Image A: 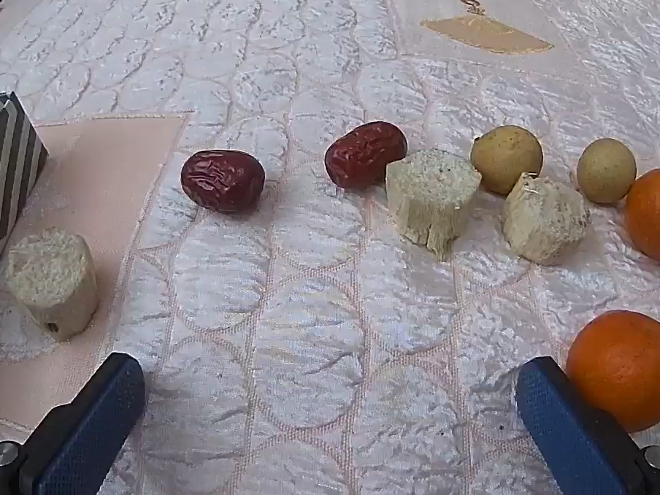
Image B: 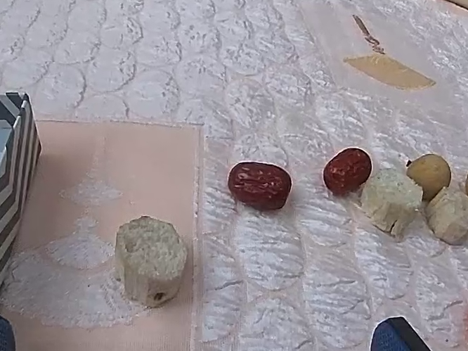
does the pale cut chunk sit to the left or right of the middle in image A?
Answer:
right
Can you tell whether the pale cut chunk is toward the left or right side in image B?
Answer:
left
